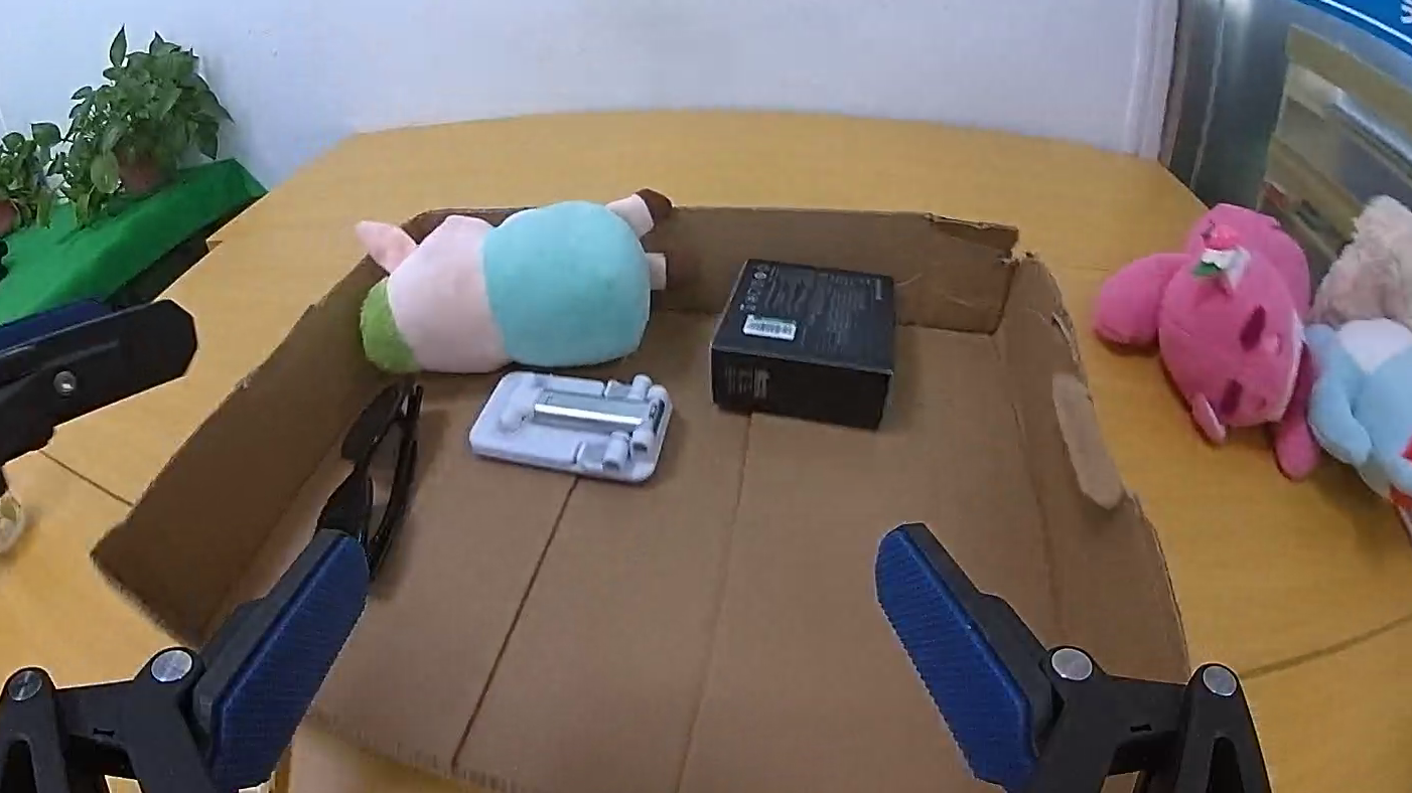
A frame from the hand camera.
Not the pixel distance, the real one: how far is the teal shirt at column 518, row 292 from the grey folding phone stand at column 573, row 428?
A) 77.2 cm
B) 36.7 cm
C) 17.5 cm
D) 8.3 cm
D) 8.3 cm
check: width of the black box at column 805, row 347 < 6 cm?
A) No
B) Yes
A) No
